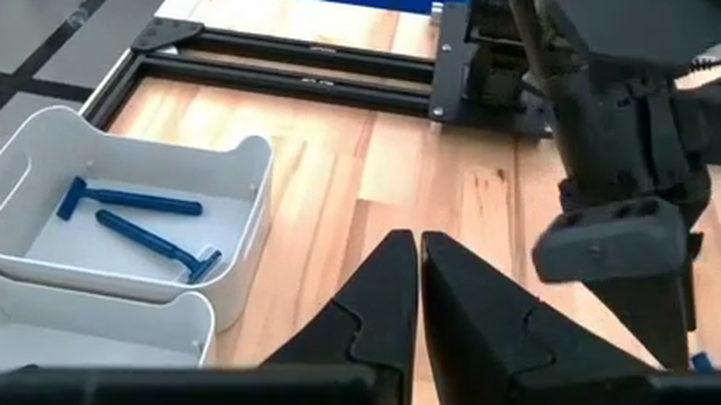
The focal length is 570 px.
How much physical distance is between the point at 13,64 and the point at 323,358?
2.179m

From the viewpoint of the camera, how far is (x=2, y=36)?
1.949 meters

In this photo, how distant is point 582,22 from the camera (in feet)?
0.647

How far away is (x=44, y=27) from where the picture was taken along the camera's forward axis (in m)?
1.992

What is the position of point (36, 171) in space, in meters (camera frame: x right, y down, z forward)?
(-0.253, -0.024, 0.445)

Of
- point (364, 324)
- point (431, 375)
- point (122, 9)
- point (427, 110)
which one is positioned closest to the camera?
point (364, 324)

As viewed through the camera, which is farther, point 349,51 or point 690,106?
point 349,51

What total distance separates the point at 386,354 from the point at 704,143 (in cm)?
25.1

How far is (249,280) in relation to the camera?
43.4 cm

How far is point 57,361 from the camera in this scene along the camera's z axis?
0.395m

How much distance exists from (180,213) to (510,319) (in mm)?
437

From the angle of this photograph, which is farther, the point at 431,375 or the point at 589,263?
the point at 431,375

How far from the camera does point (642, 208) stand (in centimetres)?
22.6

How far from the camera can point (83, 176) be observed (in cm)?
48.6

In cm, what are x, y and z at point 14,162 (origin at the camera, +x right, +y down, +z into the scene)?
(-25.7, -3.0, 42.4)

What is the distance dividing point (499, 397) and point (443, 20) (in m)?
0.629

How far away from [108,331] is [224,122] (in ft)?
0.764

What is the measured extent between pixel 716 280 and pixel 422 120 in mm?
292

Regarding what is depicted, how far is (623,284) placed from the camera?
27.0cm

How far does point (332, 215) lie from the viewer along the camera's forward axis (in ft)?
1.608

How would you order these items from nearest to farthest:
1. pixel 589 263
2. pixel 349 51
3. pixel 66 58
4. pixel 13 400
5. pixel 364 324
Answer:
pixel 13 400 → pixel 364 324 → pixel 589 263 → pixel 349 51 → pixel 66 58

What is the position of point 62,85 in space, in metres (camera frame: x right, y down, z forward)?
(-0.949, -0.374, 1.798)

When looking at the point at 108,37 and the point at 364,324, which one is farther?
the point at 108,37
